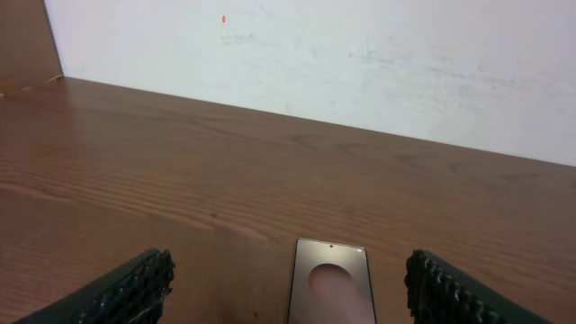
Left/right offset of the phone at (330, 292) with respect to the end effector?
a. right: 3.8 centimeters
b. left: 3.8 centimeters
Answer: a
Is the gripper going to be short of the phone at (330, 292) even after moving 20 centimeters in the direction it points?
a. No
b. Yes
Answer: a
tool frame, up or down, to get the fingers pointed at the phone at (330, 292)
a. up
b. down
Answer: b
